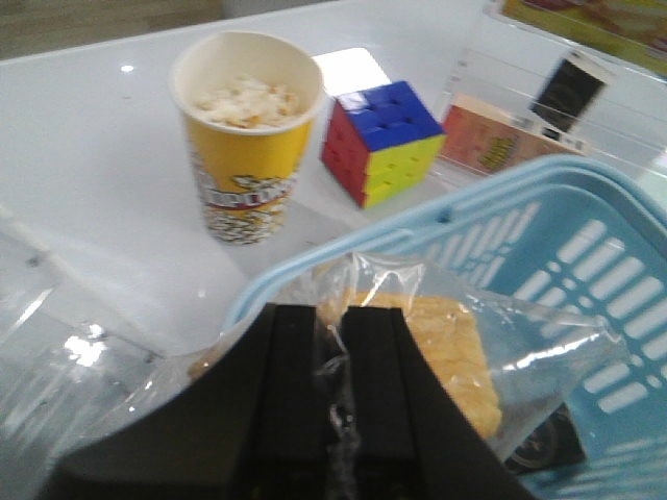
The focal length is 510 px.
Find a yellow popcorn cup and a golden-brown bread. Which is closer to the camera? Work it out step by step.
Yellow popcorn cup: pixel (245, 134), depth ≈ 36.8 cm
Golden-brown bread: pixel (449, 353), depth ≈ 14.2 cm
Depths: 14.2 < 36.8
Answer: golden-brown bread
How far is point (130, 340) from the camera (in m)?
0.446
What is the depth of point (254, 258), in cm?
51.0
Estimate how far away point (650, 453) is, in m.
0.354
